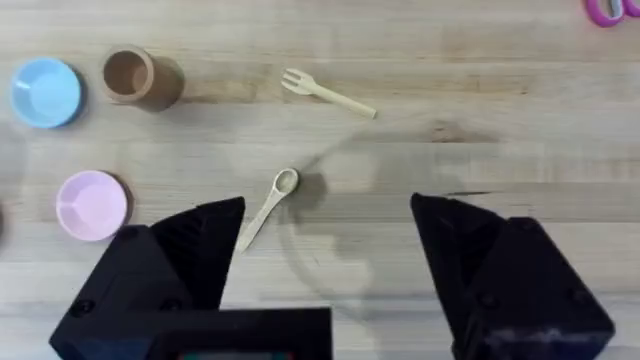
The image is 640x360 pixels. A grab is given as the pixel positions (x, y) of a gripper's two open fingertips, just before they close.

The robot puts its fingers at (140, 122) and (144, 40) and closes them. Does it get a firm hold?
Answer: Yes

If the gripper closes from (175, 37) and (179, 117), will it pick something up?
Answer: No

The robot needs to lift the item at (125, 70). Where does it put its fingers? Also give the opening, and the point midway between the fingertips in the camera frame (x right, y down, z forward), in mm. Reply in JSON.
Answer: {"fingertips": [[125, 114], [158, 48]], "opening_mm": 79, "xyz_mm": [-194, -100, 390]}

